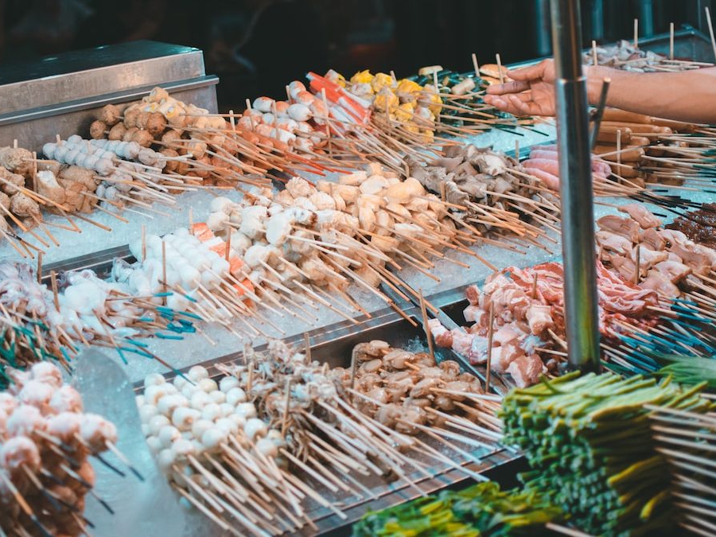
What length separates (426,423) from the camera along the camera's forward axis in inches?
127

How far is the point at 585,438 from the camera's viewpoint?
234 cm

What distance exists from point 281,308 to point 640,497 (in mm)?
2008

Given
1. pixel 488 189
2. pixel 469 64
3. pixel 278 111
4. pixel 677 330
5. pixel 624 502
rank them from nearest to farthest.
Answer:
1. pixel 624 502
2. pixel 677 330
3. pixel 488 189
4. pixel 278 111
5. pixel 469 64

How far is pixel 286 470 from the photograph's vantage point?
2.97m

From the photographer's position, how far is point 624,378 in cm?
313

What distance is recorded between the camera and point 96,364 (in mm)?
2786

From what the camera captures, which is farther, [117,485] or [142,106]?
[142,106]

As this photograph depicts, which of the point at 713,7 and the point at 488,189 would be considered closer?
the point at 488,189

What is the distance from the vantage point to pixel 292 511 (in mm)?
2788

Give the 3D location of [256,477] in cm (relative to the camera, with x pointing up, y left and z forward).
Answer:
(-67, 33, 285)

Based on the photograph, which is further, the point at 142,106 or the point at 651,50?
the point at 651,50

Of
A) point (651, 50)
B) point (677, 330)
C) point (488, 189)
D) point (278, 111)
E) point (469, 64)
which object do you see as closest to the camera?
point (677, 330)

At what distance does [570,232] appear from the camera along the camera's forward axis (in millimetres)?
2426

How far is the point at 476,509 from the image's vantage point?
2489 mm

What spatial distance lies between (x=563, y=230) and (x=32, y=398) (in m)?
1.58

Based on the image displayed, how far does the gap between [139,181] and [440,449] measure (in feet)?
8.72

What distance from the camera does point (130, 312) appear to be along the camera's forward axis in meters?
3.73

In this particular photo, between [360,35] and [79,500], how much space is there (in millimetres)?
7249

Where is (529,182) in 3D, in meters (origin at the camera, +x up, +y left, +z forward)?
(0.46, -0.91, 4.71)

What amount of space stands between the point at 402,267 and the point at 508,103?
0.94 m

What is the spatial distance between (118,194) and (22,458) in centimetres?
273

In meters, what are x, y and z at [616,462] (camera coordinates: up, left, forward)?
(-0.51, -0.68, 2.34)
